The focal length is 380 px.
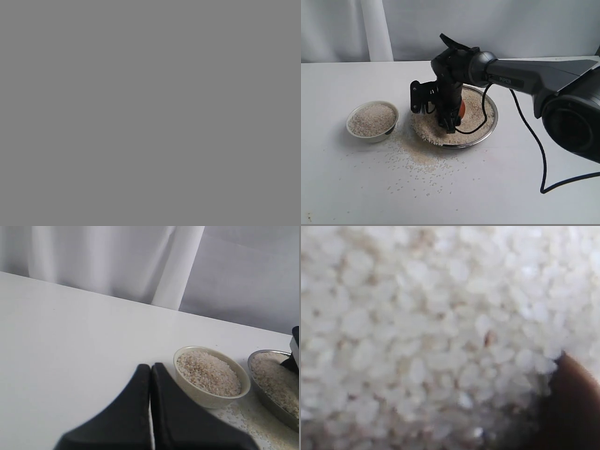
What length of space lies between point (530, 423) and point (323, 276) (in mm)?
67

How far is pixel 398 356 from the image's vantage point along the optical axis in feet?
0.26

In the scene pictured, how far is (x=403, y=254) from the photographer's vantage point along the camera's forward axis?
7.6 centimetres

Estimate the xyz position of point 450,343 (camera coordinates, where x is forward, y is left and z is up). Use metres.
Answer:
(0.085, 0.000, -0.001)

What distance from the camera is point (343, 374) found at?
0.07 m

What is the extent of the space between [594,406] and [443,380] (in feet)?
0.12

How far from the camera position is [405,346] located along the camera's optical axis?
0.08 meters

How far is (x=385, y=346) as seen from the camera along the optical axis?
3.09 inches

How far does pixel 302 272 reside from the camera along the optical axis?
0.07 meters

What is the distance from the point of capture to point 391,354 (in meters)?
0.08

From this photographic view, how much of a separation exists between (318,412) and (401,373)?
0.061 feet

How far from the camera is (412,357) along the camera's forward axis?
8.2 centimetres

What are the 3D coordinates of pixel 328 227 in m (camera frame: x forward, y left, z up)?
(0.068, 0.022, 0.020)

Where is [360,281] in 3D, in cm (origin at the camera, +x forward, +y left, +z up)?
(7.3, 1.7, 1.1)

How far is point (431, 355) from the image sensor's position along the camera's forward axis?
0.274 feet
